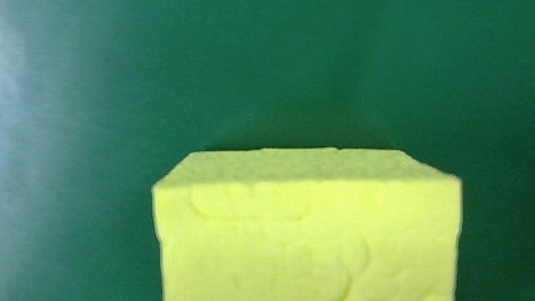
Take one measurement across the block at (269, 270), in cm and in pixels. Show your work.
True span ≈ 6.0 cm
Edge pixels: (161, 270), (456, 270)
Span in the image = 456 - 161 = 295 px
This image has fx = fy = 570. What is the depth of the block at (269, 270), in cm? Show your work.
Distance = focal length × true span / span in the image = 570 × 6.0 / 295 = 11.6 cm
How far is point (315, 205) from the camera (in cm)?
11.6
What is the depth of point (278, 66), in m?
0.165
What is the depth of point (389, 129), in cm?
16.4
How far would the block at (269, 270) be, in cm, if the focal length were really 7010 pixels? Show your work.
Distance = focal length × true span / span in the image = 7010 × 6.0 / 295 = 142.6 cm
